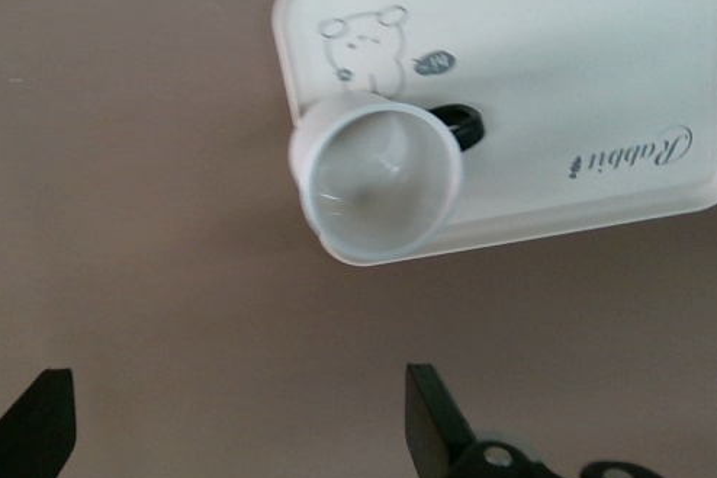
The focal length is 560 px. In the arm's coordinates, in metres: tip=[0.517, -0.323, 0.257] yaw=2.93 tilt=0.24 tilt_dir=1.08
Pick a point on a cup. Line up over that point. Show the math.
Cup: pixel (376, 160)
Going straight down, the gripper lands at: (287, 138)
Offset right in the picture ≈ 0.065 m
Offset up in the picture ≈ -0.017 m
Picture right, in the arm's axes = (cos(yaw), sin(yaw)) = (cos(2.93), sin(2.93)) = (-0.978, 0.210)
Picture up, in the arm's axes = (-sin(yaw), cos(yaw)) = (-0.210, -0.978)
Move = offset right * picture right + offset up * picture up = 0.065 * (-0.978, 0.210) + (-0.017) * (-0.210, -0.978) = (-0.060, 0.030) m
Goal = tip + move = (0.517, -0.323) + (-0.060, 0.030) = (0.457, -0.293) m
Distance to move = sqrt((-0.060)^2 + 0.030^2) = 0.067 m
Lined up already (within 0.02 m)? 0.067 >= 0.02, so no
